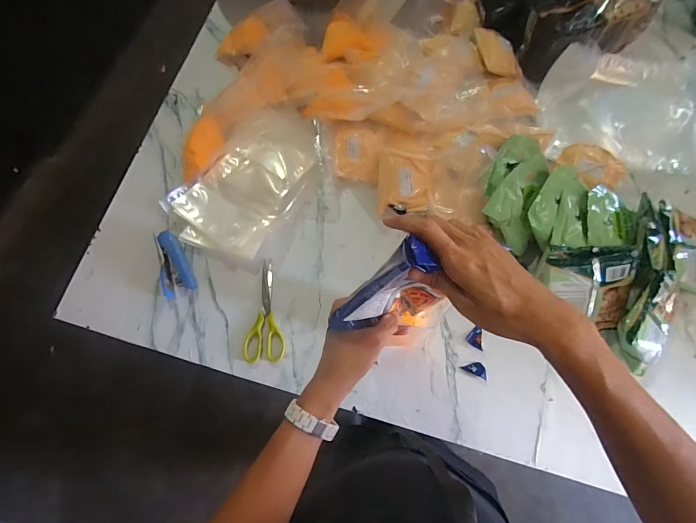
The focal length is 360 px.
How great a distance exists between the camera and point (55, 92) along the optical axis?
50.48 inches

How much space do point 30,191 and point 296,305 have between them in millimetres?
1287

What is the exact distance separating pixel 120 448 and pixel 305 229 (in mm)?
1107

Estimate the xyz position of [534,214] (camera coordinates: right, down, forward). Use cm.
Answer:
(31.1, -7.8, 59.9)

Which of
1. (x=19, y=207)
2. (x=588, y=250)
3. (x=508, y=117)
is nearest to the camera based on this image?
(x=588, y=250)

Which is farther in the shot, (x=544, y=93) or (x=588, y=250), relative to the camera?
(x=544, y=93)

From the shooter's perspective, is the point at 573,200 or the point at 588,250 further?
the point at 573,200

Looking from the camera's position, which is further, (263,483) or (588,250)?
(588,250)

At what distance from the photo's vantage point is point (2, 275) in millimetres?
1309

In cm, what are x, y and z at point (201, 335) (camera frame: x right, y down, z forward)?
(-25.7, 12.9, 62.9)

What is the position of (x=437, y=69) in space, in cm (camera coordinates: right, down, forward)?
(17.5, -37.4, 70.1)

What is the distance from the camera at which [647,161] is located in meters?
0.692

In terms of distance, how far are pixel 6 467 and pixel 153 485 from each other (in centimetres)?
43.5

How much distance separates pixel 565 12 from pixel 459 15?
0.650 ft

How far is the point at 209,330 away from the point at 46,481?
1.023m

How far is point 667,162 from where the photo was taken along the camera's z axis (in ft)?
2.329

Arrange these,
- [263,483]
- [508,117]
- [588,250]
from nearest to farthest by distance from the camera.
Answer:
[263,483], [588,250], [508,117]

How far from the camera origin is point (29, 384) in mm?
1259

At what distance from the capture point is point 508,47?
0.736 m

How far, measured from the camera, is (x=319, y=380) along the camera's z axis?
1.116 feet

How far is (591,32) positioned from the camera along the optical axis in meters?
0.684

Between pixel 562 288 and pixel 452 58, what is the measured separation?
481 mm

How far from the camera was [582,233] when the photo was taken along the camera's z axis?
58.8 cm
